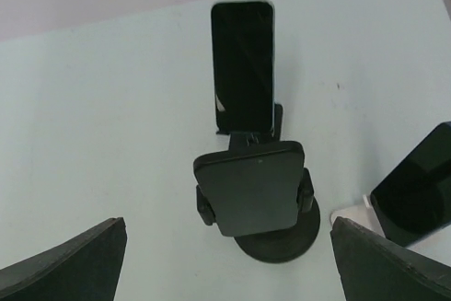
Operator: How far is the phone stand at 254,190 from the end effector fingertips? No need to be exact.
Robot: Close to 114mm.
